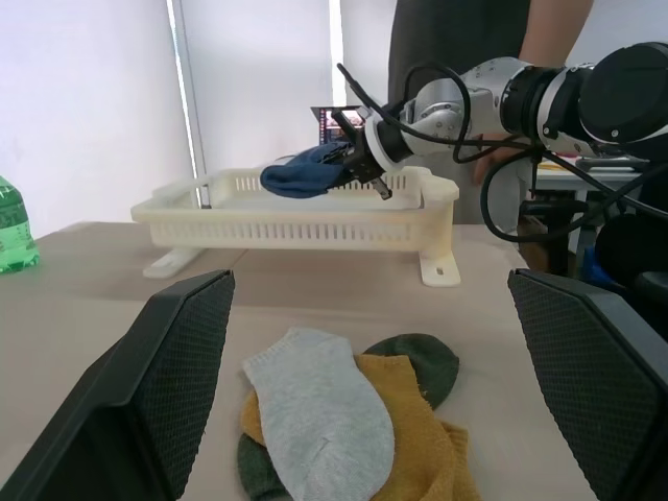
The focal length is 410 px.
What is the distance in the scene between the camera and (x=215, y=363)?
8.8 centimetres

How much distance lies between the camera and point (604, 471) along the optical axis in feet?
0.22

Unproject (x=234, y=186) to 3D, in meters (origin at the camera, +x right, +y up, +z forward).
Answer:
(-0.166, 0.110, 0.670)

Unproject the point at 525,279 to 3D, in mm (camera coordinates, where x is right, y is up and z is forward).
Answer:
(45, -6, 97)

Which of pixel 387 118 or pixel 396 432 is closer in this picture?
pixel 396 432

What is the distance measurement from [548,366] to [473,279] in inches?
15.91

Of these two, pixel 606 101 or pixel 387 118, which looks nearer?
pixel 606 101

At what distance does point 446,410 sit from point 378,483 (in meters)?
0.09

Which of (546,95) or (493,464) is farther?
(546,95)

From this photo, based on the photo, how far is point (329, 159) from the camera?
0.45m

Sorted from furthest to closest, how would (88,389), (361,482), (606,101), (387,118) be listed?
(387,118) > (606,101) > (361,482) > (88,389)

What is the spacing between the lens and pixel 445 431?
240 mm

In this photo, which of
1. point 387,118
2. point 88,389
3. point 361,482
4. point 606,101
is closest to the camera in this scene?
point 88,389

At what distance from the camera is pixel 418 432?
24.1 cm

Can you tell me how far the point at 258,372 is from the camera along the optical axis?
1.015 ft

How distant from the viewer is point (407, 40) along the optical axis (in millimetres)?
811

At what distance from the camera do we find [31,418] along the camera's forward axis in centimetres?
29.5

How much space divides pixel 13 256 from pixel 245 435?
0.49 meters

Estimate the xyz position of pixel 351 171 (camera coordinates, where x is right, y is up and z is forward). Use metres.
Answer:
(0.017, 0.090, 0.451)

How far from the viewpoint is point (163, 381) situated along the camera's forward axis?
0.07m

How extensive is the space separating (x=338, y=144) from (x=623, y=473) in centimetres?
42.8

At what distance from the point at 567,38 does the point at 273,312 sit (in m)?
0.56

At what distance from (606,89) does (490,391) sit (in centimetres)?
22.6
